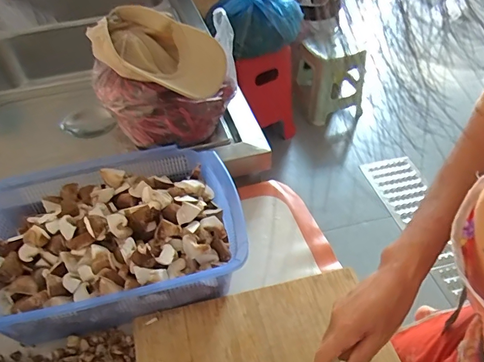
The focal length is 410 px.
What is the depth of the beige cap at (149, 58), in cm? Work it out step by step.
Edge pixels: (87, 29), (227, 74)
Physical size ≈ 27.1 cm
Size in the image = √((227 - 87)² + (74 - 29)²) = 147 px
Depth = focal length × physical size / size in the image = 410 × 27.1 / 147 = 75.6 cm
